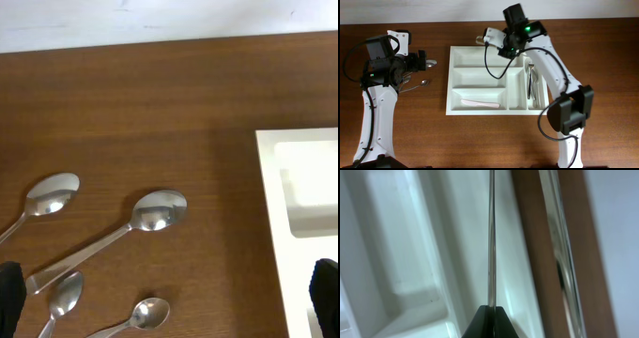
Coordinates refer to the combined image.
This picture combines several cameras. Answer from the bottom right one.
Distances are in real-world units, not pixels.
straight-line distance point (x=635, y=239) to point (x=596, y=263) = 7.9 cm
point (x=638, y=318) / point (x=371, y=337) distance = 42.8 cm
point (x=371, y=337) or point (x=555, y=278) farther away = point (x=555, y=278)
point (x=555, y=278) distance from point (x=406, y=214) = 27.4 cm
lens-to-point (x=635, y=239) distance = 26.5 cm
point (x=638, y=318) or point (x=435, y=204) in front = point (x=435, y=204)
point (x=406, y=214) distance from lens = 23.2 cm
